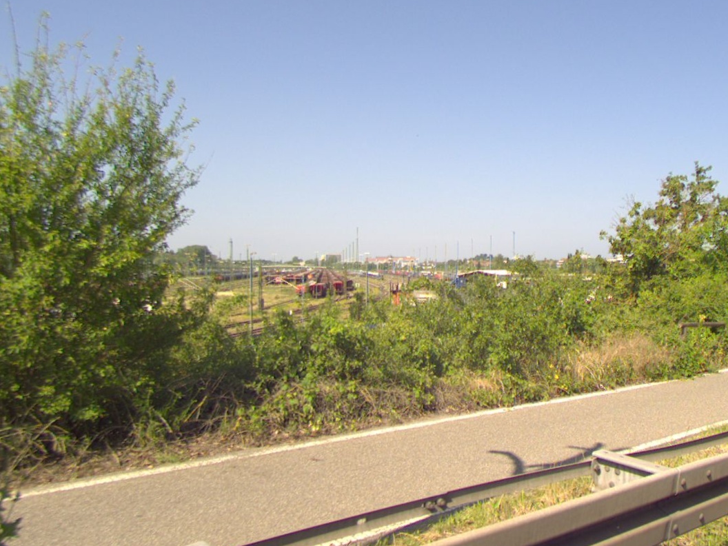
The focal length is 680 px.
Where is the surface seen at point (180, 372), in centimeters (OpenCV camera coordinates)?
(-156, 83, 606)

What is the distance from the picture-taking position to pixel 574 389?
27.7ft

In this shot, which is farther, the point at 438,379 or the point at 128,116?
the point at 438,379

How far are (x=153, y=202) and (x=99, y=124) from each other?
698mm

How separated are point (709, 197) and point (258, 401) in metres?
25.6

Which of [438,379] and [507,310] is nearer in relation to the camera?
[438,379]

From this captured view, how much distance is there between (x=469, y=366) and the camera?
26.6 feet

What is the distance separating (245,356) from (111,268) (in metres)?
1.53

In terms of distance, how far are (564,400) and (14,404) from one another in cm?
555

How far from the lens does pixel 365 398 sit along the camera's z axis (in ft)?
21.4

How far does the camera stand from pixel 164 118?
607 cm

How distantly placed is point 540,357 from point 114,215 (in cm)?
534

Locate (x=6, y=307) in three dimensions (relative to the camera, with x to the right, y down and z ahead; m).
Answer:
(-2.28, 0.22, 4.65)

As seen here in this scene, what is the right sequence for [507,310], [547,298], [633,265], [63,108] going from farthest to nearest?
1. [633,265]
2. [547,298]
3. [507,310]
4. [63,108]

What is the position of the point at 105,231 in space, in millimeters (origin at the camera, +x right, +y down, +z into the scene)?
(-1900, -291, 5326)

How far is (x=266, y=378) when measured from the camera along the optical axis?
650 cm

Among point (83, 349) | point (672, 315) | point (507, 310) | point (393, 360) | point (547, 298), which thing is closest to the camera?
point (83, 349)

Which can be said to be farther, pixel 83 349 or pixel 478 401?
pixel 478 401

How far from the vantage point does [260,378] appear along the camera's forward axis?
6.36 m

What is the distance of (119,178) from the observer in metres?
5.60

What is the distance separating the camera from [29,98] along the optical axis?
16.2 feet

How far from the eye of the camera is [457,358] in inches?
320

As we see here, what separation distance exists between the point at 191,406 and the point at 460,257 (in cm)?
363
